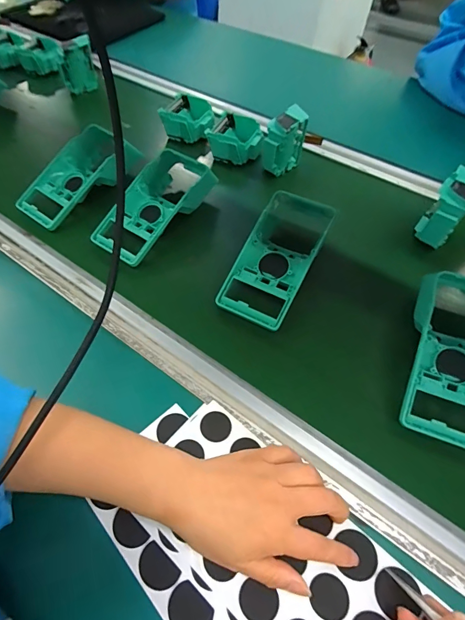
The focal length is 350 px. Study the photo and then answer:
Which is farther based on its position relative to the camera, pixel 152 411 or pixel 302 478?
pixel 152 411

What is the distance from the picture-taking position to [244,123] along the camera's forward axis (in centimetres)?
60.8

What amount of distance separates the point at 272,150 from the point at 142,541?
1.675 feet

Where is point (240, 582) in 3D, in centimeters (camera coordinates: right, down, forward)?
(0.5, 21.3, 26.1)

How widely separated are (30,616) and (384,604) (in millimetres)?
265

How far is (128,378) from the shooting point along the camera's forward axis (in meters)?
0.354

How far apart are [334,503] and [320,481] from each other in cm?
1.7

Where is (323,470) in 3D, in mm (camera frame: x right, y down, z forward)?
(80, 148, 321)

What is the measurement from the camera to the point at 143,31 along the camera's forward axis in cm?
89.8

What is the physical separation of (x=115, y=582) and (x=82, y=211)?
0.449 m

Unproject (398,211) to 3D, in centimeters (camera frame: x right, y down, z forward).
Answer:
(25.3, -15.0, 59.5)

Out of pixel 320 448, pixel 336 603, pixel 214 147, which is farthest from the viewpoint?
pixel 214 147

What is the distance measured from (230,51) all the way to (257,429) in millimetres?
924

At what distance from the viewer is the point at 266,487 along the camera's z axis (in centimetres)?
26.4

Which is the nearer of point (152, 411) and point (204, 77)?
point (152, 411)

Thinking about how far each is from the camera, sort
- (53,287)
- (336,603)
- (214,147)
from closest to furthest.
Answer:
(336,603)
(53,287)
(214,147)

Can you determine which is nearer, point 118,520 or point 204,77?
point 118,520

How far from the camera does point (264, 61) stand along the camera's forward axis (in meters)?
0.942

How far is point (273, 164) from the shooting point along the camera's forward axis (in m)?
0.549

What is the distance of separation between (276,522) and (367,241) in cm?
50.0

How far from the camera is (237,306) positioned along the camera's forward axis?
16.25 inches

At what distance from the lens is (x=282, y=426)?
34.4 cm

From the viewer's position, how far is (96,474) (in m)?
0.240
